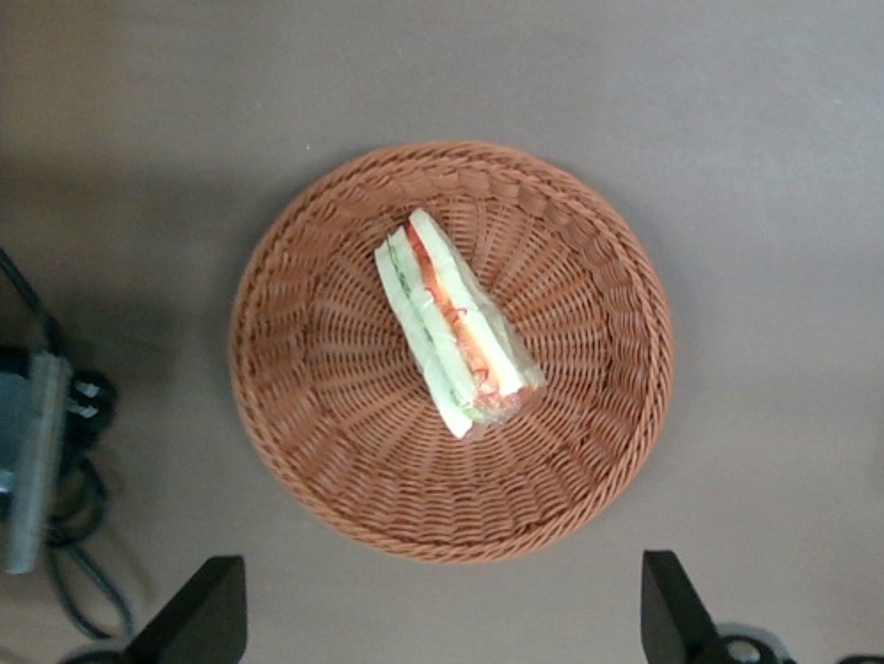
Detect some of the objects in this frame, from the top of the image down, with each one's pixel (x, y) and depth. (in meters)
1. wrapped sandwich: [478, 373], 0.388 m
2. brown wicker basket: [329, 393], 0.498 m

